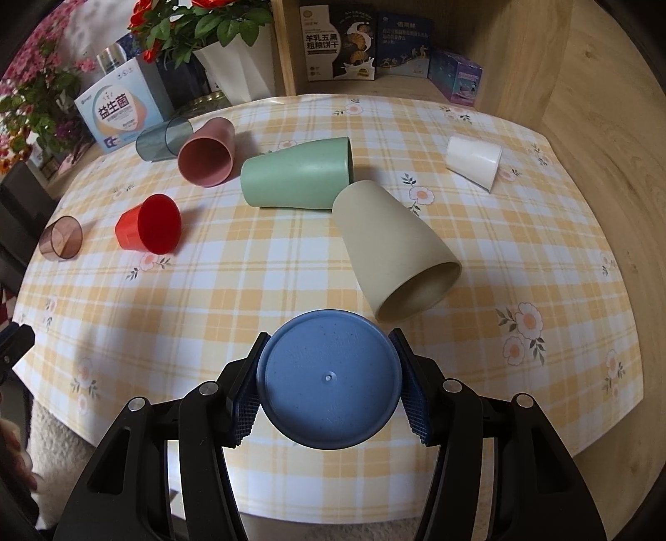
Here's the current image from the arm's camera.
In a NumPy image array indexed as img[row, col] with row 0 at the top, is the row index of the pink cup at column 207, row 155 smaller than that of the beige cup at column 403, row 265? Yes.
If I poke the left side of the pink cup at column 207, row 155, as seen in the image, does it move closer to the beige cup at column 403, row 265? Yes.
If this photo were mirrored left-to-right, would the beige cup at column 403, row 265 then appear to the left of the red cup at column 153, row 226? Yes.
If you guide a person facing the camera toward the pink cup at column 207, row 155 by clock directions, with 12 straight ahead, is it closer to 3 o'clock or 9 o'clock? 3 o'clock.
